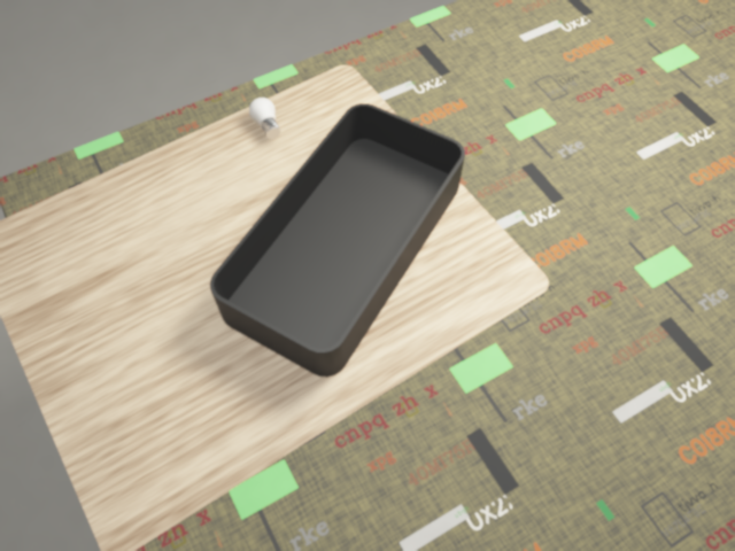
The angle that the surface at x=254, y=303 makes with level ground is 0°.
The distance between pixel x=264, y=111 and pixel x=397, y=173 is 155 mm.
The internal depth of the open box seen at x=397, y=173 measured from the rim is 49 mm.
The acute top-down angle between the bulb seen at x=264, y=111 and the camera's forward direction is 25°.
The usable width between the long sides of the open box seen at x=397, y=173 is 122 mm.
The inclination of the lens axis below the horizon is 59°.
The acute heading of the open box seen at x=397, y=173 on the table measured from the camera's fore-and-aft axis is 31°.
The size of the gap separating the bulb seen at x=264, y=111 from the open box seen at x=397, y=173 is 65 mm.
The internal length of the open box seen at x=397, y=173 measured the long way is 250 mm.
